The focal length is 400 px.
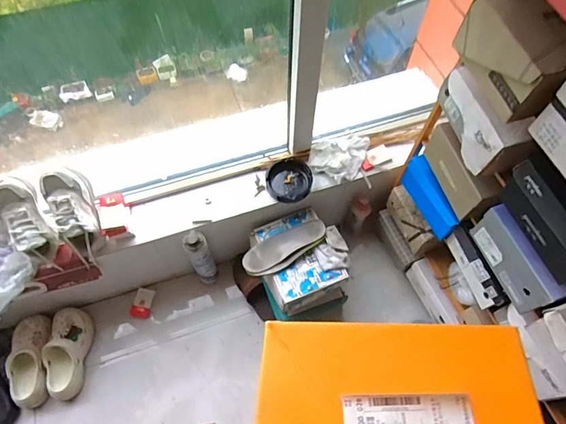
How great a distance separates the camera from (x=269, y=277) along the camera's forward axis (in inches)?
48.52

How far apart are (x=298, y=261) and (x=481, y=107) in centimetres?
64.3

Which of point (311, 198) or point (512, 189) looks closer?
point (512, 189)

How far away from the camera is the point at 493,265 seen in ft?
2.90

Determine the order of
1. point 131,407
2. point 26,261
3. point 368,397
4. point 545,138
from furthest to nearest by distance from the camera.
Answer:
1. point 131,407
2. point 26,261
3. point 545,138
4. point 368,397

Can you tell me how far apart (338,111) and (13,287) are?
1218 mm

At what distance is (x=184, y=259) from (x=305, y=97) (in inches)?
25.13

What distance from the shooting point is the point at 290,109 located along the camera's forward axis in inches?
42.57

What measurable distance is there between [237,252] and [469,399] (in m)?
0.99

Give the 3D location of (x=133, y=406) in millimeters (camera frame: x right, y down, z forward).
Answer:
(-446, 582, 1201)

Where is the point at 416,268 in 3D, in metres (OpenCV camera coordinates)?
(0.421, 0.177, 1.268)

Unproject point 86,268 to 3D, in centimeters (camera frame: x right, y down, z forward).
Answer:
(-52.9, 15.1, 108.0)

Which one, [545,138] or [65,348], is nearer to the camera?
[545,138]

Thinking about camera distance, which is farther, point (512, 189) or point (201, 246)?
point (201, 246)

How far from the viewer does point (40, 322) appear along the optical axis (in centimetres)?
123.1

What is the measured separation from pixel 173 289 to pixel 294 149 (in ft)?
2.06

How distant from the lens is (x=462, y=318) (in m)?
1.11

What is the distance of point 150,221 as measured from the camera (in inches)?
45.14

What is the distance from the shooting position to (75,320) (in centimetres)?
123.3

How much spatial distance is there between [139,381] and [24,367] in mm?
323

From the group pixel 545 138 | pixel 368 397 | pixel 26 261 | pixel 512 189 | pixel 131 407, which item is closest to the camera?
pixel 368 397

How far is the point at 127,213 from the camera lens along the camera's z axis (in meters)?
1.15

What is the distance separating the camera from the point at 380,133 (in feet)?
4.23
